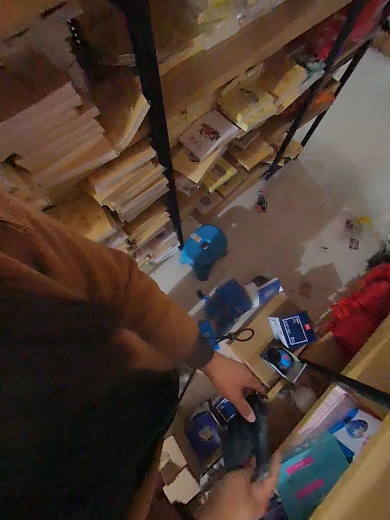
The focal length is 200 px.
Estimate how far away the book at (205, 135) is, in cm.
75.0
